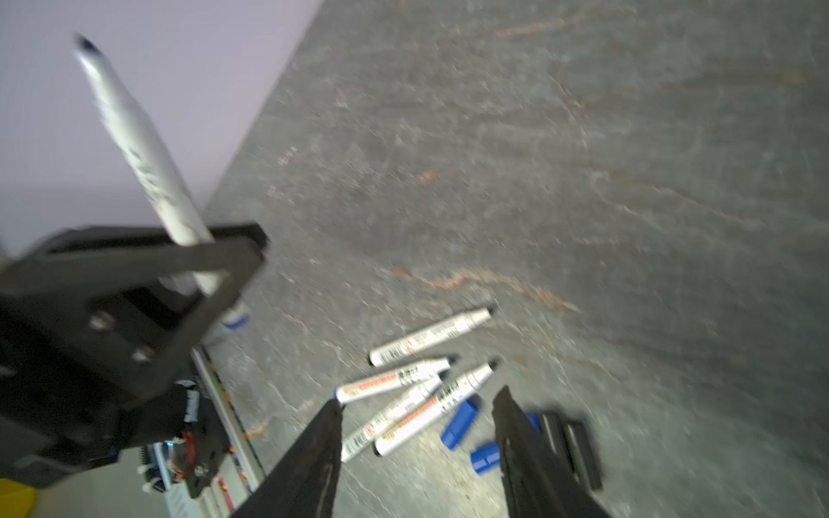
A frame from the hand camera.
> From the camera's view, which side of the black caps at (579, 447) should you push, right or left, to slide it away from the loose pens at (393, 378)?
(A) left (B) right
A
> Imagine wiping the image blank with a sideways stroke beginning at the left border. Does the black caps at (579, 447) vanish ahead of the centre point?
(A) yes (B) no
B
